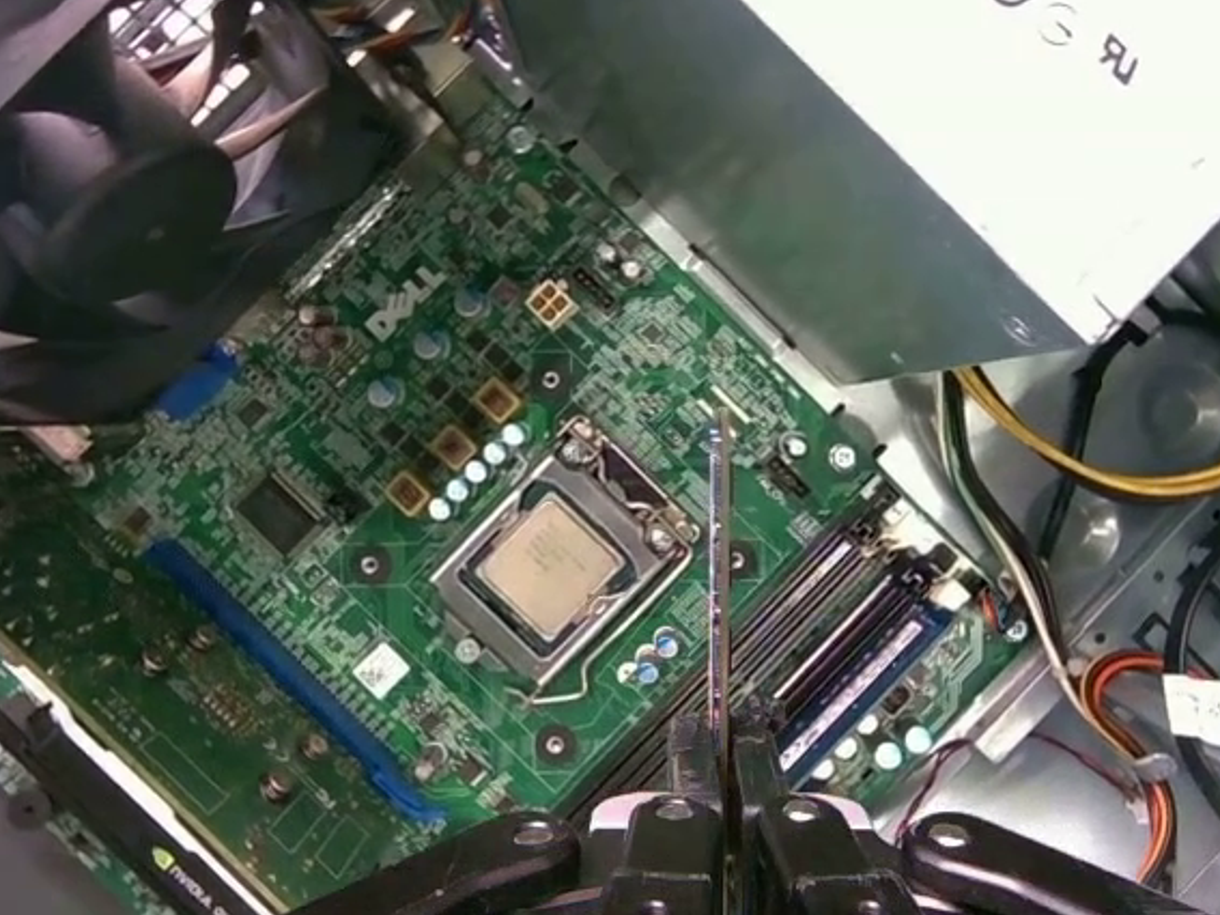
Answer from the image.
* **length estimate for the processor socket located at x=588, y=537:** 7 cm
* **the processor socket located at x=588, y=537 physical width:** 5 cm
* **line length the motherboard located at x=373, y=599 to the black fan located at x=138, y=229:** 13 cm
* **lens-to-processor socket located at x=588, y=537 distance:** 24 cm
